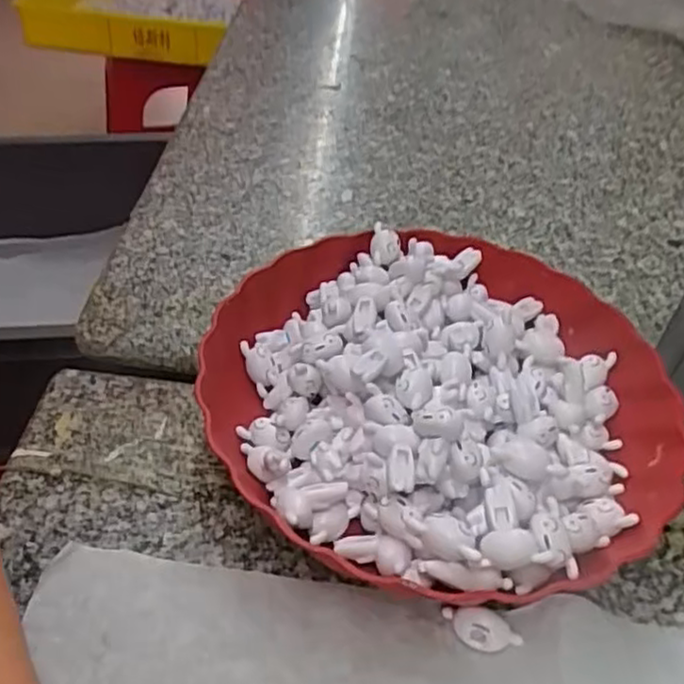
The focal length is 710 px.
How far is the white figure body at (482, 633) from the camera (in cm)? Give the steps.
Edge pixels: (441, 610), (522, 643)
Actual size ≈ 3.9 cm
Size in pixels = √((522 - 441)² + (643 - 610)²) = 87 px
Depth = focal length × actual size / size in pixels = 710 × 3.9 / 87 = 31.8 cm
